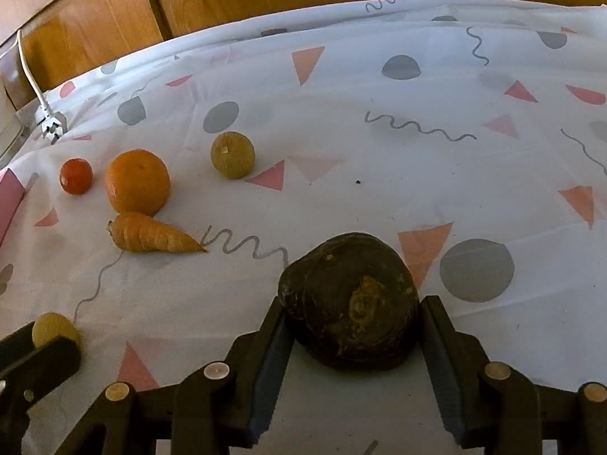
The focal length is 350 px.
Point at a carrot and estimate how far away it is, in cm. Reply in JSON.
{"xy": [137, 232], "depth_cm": 14.8}
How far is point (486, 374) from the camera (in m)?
0.074
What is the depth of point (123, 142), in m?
0.236
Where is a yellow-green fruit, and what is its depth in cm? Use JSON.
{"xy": [230, 152], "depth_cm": 17.9}
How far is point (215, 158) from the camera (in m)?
0.182
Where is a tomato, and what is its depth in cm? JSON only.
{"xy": [74, 172], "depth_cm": 18.9}
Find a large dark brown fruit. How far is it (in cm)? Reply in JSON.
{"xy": [349, 298], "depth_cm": 10.3}
